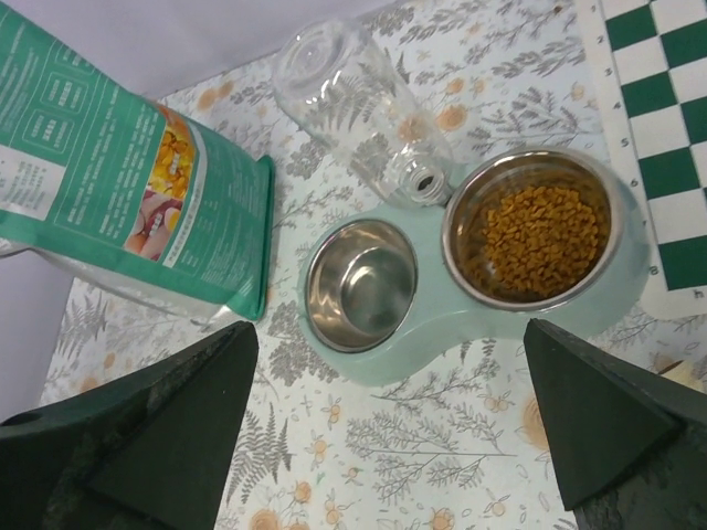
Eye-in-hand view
Operator: Depth ordering question: point (604, 394) in front of point (457, 184) relative to the camera?
Robot: yes
Operator: Depth ordering question: point (430, 218) in front of point (274, 502) relative to the camera?
Robot: yes
Operator: Depth ordering question: point (211, 275) in front of point (693, 138) relative to the camera?
Robot: no
Operator: what is distance between point (274, 502) and point (604, 394)
Use m. Just the number.
Robot: 0.439
Operator: Point (398, 475): less than 1 m from camera?
Robot: yes
Operator: distance from point (211, 275) to point (430, 218)? Use m. Just the number.
Robot: 0.233
